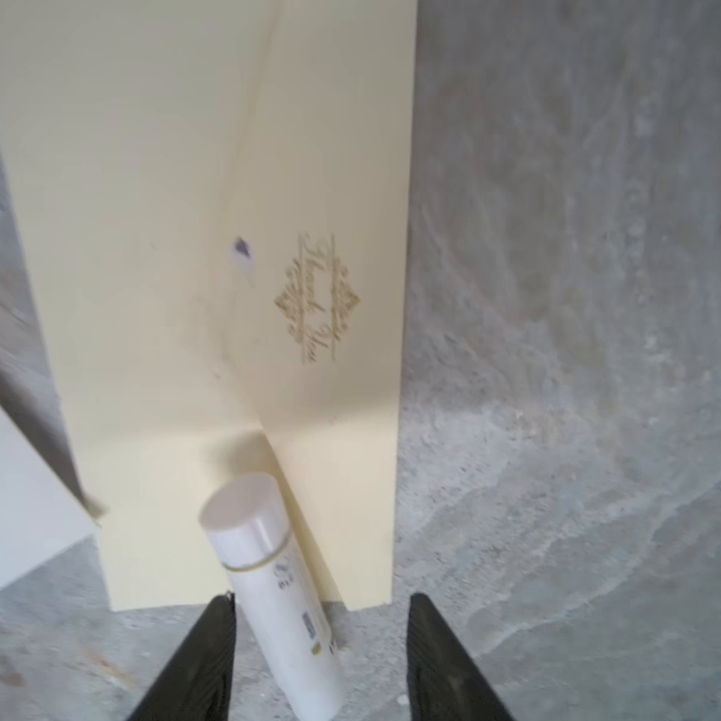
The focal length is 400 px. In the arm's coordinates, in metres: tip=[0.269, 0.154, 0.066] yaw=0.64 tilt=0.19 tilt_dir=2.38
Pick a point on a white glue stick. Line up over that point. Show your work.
White glue stick: pixel (273, 581)
Spot straight below the gripper: (312, 497)
Offset right in the picture ≈ -0.012 m
Offset up in the picture ≈ -0.012 m
Picture right, in the arm's axes = (cos(yaw), sin(yaw)) = (cos(0.64), sin(0.64)) = (0.802, 0.597)
Picture up, in the arm's axes = (-sin(yaw), cos(yaw)) = (-0.597, 0.802)
Move = offset right × picture right + offset up × picture up = -0.012 × (0.802, 0.597) + (-0.012) × (-0.597, 0.802) = (-0.002, -0.017) m
New position = tip + move = (0.269, 0.154) + (-0.002, -0.017) = (0.267, 0.137) m
Length of the move = √((-0.002)² + (-0.017)²) = 0.017 m
Lined up to begin with (within 0.02 m)? 0.017 < 0.02, so yes
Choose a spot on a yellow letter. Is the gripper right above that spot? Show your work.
Yellow letter: pixel (162, 250)
Spot straight below the gripper: (312, 497)
Offset right in the picture ≈ -0.044 m
Offset up in the picture ≈ 0.078 m
Picture right, in the arm's axes = (cos(yaw), sin(yaw)) = (cos(0.64), sin(0.64)) = (0.802, 0.597)
Picture up, in the arm's axes = (-sin(yaw), cos(yaw)) = (-0.597, 0.802)
Move = offset right × picture right + offset up × picture up = -0.044 × (0.802, 0.597) + 0.078 × (-0.597, 0.802) = (-0.082, 0.036) m
New position = tip + move = (0.269, 0.154) + (-0.082, 0.036) = (0.187, 0.190) m
Length of the move = √((-0.082)² + 0.036²) = 0.090 m
Lined up (within 0.02 m)? 0.090 ≥ 0.02, so no
